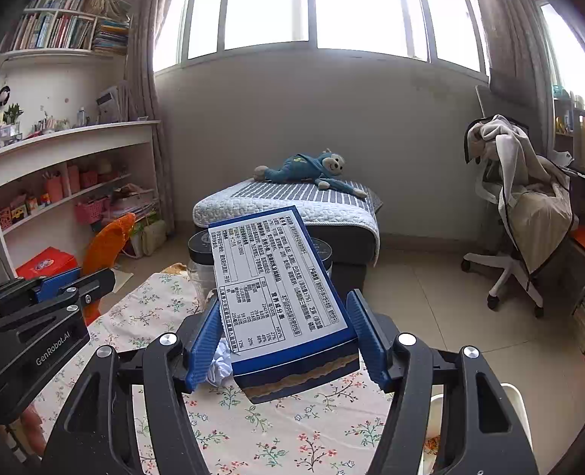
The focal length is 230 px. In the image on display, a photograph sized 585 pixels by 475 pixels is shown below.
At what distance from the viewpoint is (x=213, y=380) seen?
0.26 metres

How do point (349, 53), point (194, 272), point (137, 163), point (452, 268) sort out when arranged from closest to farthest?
1. point (194, 272)
2. point (349, 53)
3. point (452, 268)
4. point (137, 163)

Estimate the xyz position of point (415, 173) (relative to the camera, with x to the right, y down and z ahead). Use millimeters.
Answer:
(628, -323, 1044)

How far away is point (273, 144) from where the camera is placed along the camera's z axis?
1106 millimetres

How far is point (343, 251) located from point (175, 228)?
3.839 feet

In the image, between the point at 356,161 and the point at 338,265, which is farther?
the point at 356,161

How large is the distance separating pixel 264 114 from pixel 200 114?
1.202 ft

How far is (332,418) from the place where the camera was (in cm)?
23.7

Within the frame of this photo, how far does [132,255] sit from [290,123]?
1.12 metres

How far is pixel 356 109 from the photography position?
97.2 cm

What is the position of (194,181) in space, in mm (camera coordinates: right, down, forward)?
(-566, -328, 1252)

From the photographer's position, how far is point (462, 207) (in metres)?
1.05

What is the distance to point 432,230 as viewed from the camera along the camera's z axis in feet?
3.75

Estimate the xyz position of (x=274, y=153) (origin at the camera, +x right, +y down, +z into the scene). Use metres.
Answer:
(-0.092, -0.423, 1.126)

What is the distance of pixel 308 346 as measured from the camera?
89 millimetres

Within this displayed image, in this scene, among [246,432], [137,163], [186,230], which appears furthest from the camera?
[186,230]

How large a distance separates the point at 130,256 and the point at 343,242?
1170 millimetres

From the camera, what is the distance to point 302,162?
88.1 centimetres

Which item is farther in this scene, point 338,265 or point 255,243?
point 338,265

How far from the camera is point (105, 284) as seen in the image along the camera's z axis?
0.392ft

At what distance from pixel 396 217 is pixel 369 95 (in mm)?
640

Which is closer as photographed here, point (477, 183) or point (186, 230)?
point (477, 183)

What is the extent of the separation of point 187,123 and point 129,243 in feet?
2.45
